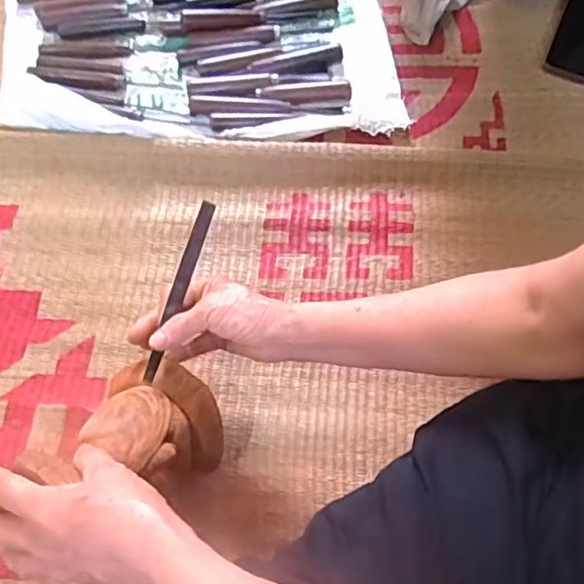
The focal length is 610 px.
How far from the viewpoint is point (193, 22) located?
763 mm

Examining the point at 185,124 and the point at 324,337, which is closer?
the point at 324,337

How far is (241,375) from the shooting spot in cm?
62.1

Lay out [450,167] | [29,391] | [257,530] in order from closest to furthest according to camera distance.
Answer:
[257,530] → [29,391] → [450,167]

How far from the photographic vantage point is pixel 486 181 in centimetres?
68.8

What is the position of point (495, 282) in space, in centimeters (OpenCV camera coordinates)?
(14.6, -0.7, 43.7)

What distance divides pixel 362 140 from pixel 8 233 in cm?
40.9

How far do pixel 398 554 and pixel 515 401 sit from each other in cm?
13.5

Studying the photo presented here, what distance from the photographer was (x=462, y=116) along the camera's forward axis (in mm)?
737

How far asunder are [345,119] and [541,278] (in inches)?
14.65

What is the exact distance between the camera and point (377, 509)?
0.409m

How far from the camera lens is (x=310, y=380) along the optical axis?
2.016 ft

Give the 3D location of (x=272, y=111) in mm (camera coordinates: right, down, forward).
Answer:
(-23, -214, 733)

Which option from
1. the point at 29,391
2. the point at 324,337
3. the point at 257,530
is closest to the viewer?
the point at 324,337

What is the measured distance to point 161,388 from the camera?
0.528m

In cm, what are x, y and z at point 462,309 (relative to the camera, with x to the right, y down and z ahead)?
(12.3, 1.3, 44.0)

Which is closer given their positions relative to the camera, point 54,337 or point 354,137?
point 54,337

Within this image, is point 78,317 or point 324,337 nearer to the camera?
point 324,337

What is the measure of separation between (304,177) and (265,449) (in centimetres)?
30.7

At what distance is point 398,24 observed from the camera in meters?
0.787

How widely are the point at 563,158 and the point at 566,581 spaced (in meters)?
0.485

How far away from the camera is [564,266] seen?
37.5 cm

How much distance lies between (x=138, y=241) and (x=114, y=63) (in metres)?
0.248
